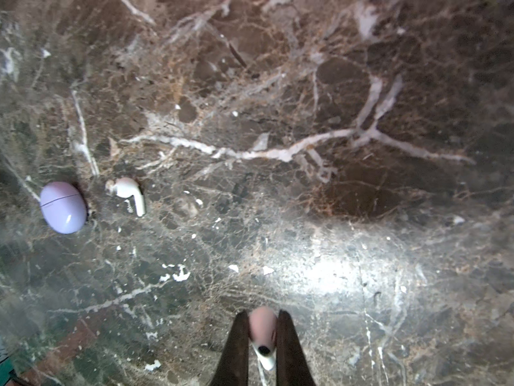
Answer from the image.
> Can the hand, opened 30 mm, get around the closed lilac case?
No
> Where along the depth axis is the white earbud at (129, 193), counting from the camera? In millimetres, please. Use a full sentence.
The camera sees the white earbud at (129, 193) at a depth of 181 mm.
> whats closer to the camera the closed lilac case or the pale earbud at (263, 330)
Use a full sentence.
In this photo, of the closed lilac case and the pale earbud at (263, 330), the one closer to the camera is the pale earbud.
